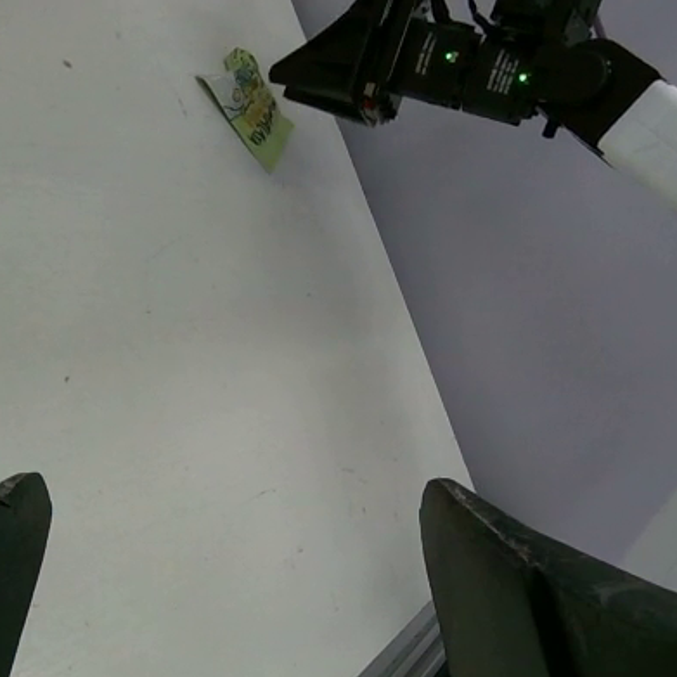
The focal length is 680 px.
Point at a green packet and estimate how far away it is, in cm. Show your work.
Position in the image: (243, 96)
Opposite edges: (225, 67), (284, 148)
Size in the image = √((284 - 225)² + (148 - 67)²) = 100 px
Actual size ≈ 9.0 cm
Depth = focal length × actual size / size in the image = 680 × 9.0 / 100 = 61.2 cm
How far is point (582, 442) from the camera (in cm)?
74.2
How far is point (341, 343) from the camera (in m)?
0.634
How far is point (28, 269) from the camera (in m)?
0.391
